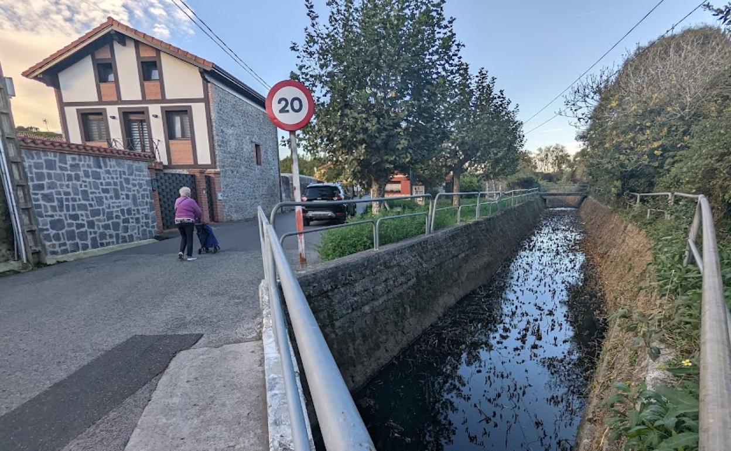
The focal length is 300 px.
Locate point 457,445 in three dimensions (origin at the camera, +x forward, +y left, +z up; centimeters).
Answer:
(346, -105, -251)

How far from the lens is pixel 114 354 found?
8.95ft

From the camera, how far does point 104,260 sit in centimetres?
640

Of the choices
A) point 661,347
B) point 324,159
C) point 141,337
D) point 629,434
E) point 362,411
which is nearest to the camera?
point 629,434

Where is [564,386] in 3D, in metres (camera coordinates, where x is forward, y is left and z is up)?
(4.21, -2.76, -2.24)

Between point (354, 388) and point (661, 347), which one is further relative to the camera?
point (354, 388)

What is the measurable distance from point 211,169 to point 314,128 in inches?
289

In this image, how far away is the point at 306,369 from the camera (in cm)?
52

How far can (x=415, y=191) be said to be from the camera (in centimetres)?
1476

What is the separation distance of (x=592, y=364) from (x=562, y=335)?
2.85 ft

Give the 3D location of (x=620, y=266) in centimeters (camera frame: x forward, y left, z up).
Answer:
(682, -573, -93)

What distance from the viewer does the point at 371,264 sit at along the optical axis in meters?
4.87

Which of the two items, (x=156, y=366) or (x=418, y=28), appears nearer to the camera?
(x=156, y=366)

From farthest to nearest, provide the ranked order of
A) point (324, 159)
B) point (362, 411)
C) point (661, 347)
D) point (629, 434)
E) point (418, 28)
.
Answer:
1. point (324, 159)
2. point (418, 28)
3. point (362, 411)
4. point (661, 347)
5. point (629, 434)

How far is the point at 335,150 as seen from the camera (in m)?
8.09

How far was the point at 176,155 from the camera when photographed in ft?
43.6

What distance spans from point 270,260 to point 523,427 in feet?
12.1

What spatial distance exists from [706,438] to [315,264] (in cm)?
422

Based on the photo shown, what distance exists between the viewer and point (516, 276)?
28.5 ft

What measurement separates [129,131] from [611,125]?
18.4 meters

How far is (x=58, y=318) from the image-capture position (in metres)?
3.52

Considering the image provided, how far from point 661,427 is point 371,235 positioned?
4.39 metres

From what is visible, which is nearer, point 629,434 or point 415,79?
point 629,434
